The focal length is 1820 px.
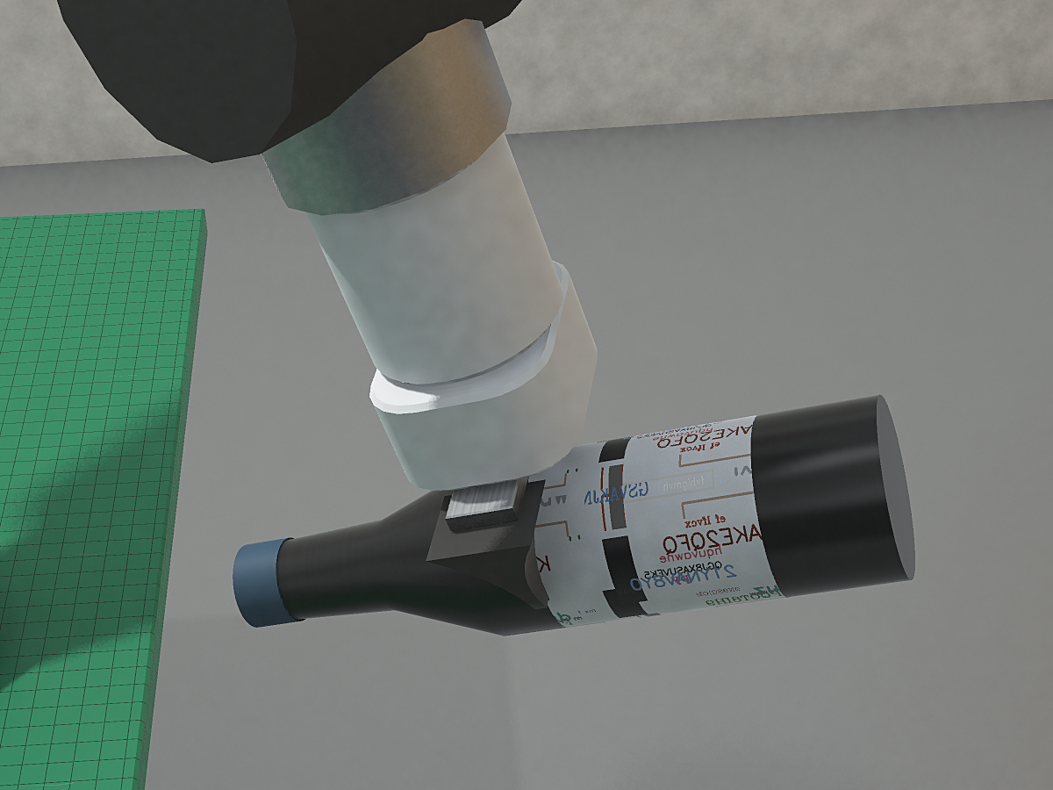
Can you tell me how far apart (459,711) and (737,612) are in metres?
0.384

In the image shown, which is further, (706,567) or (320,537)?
(320,537)

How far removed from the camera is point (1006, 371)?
2693mm

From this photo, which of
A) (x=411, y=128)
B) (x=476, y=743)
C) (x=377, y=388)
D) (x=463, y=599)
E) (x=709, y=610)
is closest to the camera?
(x=411, y=128)

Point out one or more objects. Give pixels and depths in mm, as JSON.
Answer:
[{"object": "bottle", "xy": [634, 531], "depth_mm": 578}]

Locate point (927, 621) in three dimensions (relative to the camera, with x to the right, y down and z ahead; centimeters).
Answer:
(50.3, 28.3, 227.9)

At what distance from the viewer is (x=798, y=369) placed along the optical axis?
8.852 feet

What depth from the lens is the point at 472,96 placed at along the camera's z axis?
50.5 centimetres

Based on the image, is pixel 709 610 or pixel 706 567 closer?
pixel 706 567

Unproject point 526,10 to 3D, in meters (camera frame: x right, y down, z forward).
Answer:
(-0.001, -0.659, 3.122)

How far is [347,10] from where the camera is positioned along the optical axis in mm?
451

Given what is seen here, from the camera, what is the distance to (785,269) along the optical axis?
2913 millimetres

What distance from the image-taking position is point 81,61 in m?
3.074

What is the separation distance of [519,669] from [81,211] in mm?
1292

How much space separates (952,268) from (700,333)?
0.453m

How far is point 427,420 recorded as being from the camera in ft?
1.788

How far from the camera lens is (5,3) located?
299.7 cm

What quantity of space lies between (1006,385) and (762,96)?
2.806ft
